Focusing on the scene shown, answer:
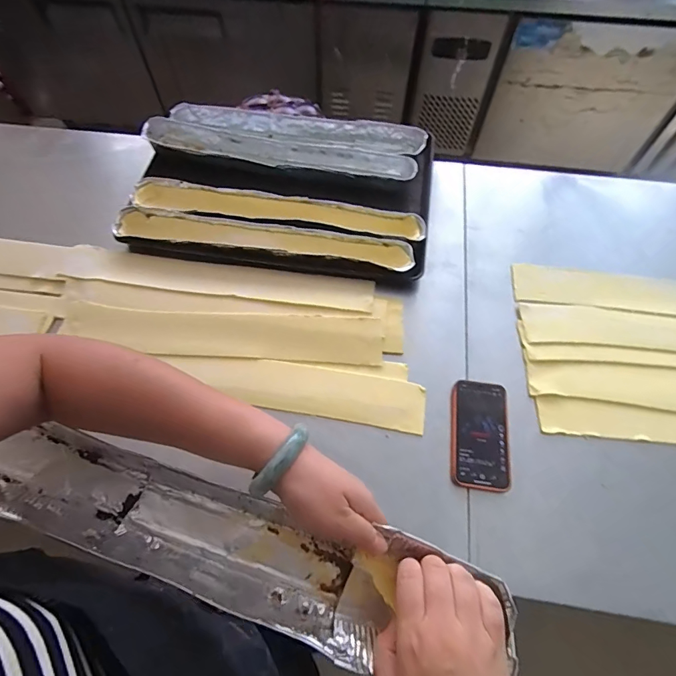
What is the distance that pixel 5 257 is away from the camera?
761 mm

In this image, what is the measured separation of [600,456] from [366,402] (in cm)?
35.8

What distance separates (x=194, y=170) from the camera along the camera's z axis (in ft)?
2.987

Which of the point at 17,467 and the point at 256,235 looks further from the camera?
the point at 256,235

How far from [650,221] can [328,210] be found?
672mm

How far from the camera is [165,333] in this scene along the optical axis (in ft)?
2.336

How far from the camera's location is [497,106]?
5.622ft

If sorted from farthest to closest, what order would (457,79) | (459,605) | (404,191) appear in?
1. (457,79)
2. (404,191)
3. (459,605)

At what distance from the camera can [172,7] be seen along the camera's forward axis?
143.4 cm

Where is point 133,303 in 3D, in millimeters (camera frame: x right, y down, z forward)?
(-370, -64, 731)

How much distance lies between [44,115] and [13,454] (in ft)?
7.426

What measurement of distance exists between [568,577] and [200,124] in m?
1.109

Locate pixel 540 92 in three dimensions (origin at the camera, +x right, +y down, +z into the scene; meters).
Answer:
(0.816, -0.993, 1.646)

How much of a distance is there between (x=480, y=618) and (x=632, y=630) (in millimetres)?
2421

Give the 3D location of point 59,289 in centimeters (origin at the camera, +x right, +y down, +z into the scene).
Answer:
(-51.5, -9.1, 74.4)

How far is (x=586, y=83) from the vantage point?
1.592 m

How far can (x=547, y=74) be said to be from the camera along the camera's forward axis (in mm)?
1589

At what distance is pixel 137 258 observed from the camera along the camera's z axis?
0.789m

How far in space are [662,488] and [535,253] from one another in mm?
441

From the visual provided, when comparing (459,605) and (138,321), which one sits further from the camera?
(138,321)

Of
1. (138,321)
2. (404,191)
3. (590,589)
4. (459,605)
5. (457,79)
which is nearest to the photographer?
(459,605)

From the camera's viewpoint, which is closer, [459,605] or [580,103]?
[459,605]

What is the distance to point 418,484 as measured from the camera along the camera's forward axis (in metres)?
0.618
